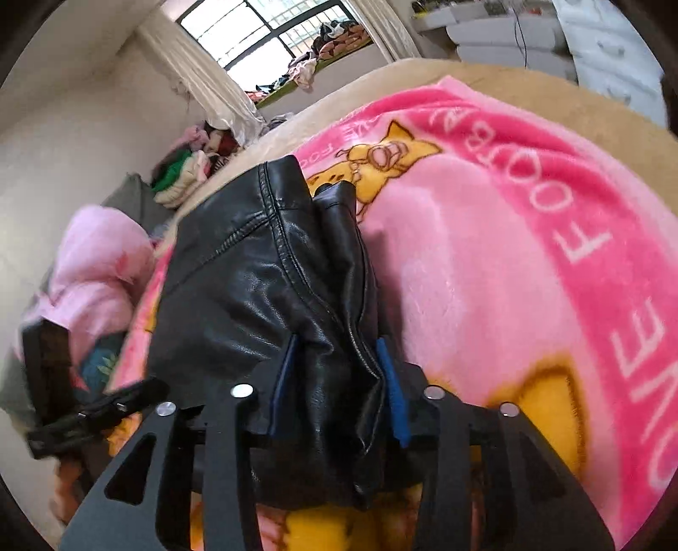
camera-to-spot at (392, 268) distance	0.194 meters.
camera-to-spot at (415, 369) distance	0.092 meters.
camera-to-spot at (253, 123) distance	2.199 meters.
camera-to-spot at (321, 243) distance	0.149 meters.
